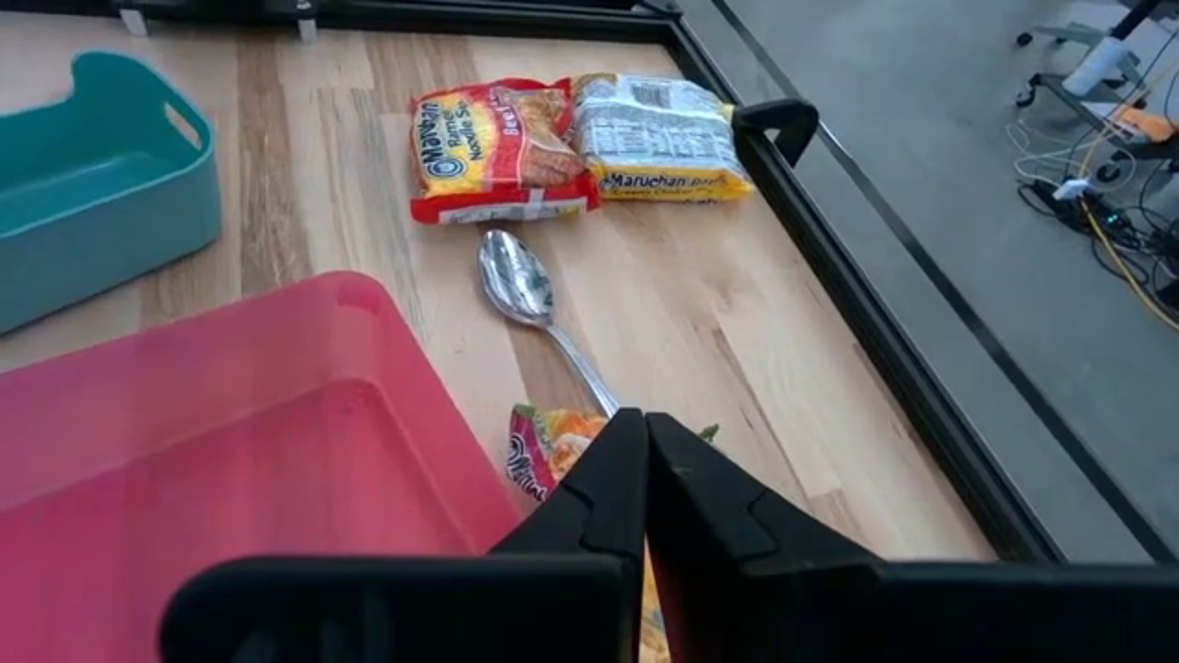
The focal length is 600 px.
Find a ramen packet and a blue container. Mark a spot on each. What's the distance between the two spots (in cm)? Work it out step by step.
Ramen packet: at (501, 172), depth: about 35.0 cm
Blue container: at (107, 164), depth: about 33.0 cm
Offset across the image: about 21.7 cm
Depth offset = 35.0 - 33.0 = 2.0 cm
Total distance = sqrt(offset across the image^2 + depth offset^2) = sqrt(21.7^2 + 2.0^2) = 21.8 cm
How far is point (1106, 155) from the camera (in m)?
2.477
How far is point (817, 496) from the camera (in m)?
0.321
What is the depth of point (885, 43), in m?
2.944
